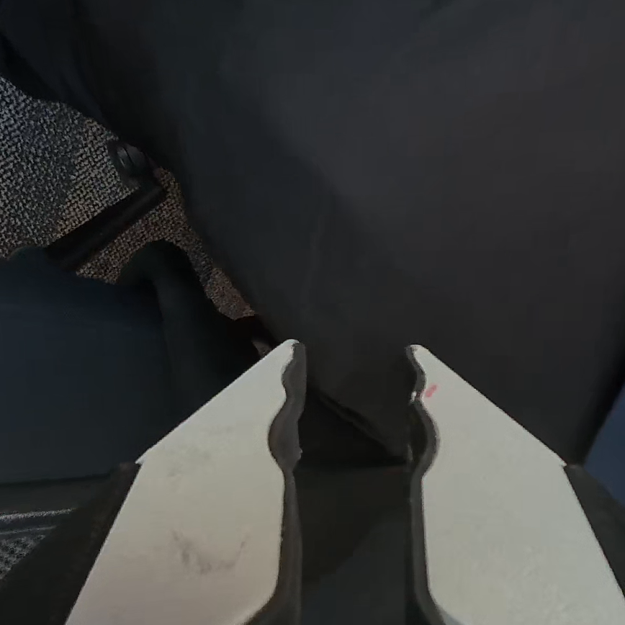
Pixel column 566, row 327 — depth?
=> Approximately 7.0 in.
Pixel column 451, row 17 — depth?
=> Approximately 8.2 in.
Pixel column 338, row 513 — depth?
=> Approximately 9.9 in.
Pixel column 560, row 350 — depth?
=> Approximately 7.0 in.
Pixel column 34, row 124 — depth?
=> Approximately 30.3 in.
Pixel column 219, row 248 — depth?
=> Approximately 12.2 in.
